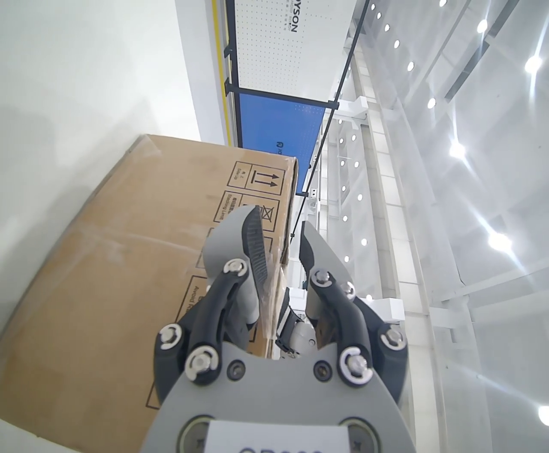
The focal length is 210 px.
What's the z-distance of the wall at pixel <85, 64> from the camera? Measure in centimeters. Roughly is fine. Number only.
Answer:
13
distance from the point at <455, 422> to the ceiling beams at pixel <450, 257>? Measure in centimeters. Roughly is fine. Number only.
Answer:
530
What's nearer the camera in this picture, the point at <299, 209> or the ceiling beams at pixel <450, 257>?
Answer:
point at <299, 209>
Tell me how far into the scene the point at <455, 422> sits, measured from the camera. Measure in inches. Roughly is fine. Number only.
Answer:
213
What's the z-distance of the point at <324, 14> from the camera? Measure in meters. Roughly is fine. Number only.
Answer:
1.48
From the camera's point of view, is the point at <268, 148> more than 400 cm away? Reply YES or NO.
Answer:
NO.
